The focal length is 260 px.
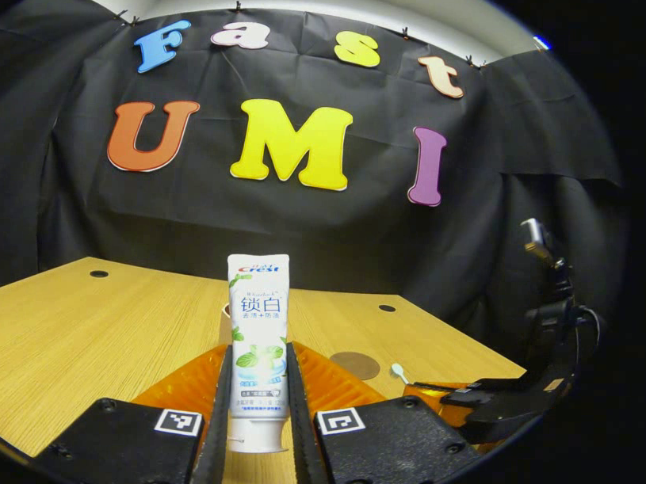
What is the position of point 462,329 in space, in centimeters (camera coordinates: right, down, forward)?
(53.6, 34.6, 78.2)

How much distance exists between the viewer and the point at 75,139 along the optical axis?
427 mm

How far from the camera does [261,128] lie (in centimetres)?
61.6

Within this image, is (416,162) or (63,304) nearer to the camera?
(63,304)

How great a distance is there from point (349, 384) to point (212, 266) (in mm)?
618

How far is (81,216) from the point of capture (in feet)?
1.603

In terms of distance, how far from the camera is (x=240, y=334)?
0.373ft

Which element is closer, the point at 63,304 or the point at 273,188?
the point at 63,304

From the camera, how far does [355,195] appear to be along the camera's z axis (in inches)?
27.68

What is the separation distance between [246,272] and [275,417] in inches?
3.50

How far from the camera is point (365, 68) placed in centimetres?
69.1

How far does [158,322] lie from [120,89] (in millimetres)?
817

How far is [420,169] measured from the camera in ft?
2.420

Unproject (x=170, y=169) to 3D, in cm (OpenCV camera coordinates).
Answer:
(-39.6, -22.9, 56.4)

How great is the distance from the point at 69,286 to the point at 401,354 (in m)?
0.694

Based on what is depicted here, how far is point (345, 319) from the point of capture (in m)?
0.551

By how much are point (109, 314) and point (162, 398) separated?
1.262 ft

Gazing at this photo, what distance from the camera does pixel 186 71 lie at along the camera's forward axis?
1.783 ft

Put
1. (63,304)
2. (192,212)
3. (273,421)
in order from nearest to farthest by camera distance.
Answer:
(273,421), (63,304), (192,212)

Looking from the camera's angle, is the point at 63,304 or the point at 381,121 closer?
the point at 63,304

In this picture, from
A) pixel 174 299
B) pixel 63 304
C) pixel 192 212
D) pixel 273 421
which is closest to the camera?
pixel 273 421

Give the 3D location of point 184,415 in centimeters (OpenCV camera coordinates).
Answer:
(-4.0, 6.5, 5.4)

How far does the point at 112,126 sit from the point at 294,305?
0.802 meters
